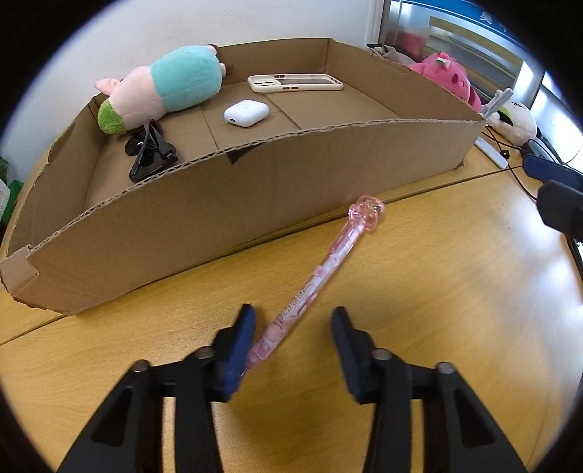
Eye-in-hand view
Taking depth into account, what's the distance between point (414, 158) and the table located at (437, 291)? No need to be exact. 10 cm
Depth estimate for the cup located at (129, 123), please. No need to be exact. The camera can't see the cup from here.
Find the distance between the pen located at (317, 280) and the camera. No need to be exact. Close to 13 cm.
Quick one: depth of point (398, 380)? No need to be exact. Point (398, 380) sits about 6 cm away.
